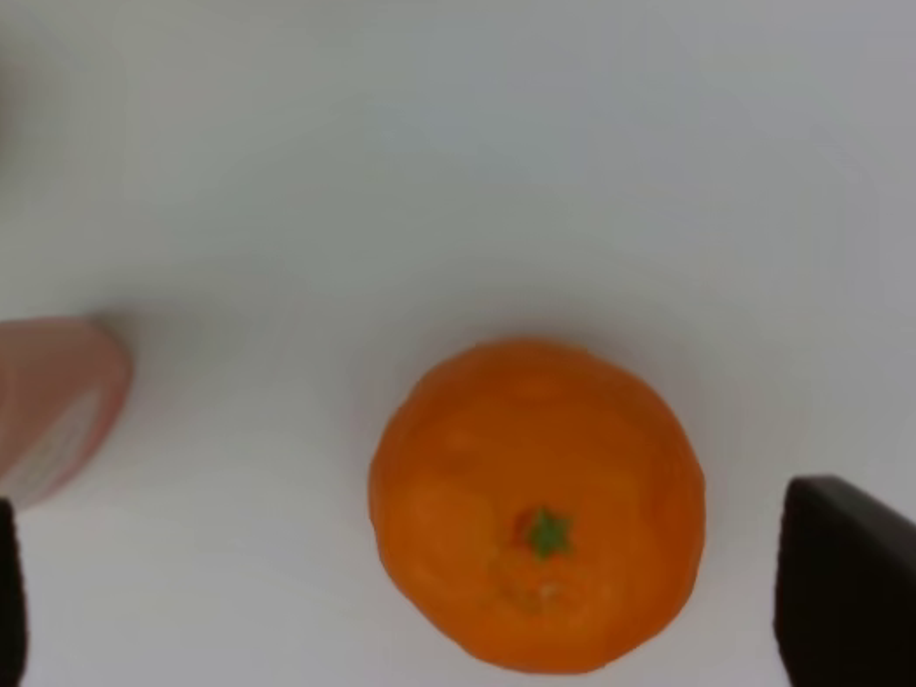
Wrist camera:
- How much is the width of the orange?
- Looks like 7.2 cm.
